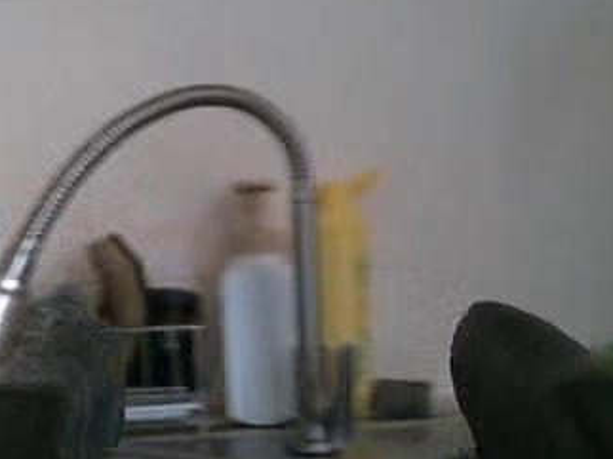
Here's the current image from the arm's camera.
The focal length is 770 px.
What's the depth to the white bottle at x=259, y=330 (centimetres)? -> 58
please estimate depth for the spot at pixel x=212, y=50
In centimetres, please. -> 63
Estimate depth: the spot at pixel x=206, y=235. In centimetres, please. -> 63
